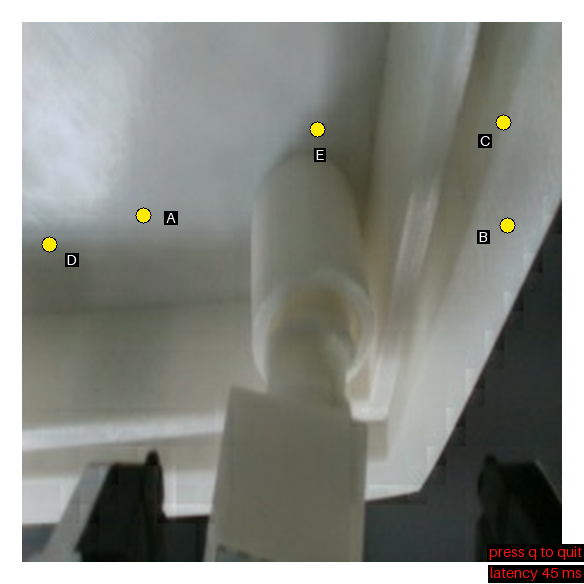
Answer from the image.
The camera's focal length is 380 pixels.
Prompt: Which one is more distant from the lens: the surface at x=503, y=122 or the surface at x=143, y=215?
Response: the surface at x=143, y=215

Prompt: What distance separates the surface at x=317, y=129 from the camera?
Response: ~0.106 m

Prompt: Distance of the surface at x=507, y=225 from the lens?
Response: ~0.090 m

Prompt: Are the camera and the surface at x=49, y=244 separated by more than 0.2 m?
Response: no

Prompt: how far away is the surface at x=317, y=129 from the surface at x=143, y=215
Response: ~0.054 m

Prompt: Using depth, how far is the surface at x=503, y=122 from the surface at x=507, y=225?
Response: ~0.019 m

